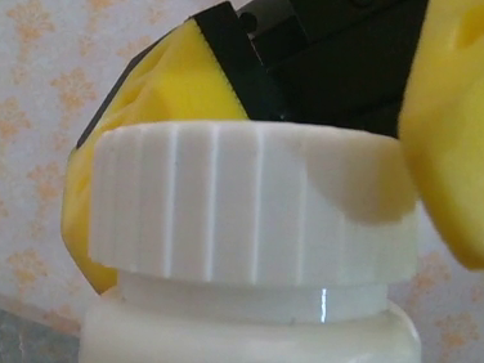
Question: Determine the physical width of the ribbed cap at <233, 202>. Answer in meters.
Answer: Something like 0.015m.

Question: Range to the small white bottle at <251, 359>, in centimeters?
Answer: It's roughly 4.5cm from the lens.

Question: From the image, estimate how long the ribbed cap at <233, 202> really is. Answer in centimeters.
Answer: It's 3.5cm long.

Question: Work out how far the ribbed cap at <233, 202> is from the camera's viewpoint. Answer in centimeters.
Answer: Estimated at 4.6cm.

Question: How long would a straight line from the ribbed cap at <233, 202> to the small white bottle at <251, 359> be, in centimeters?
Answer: Approximately 1.4cm.

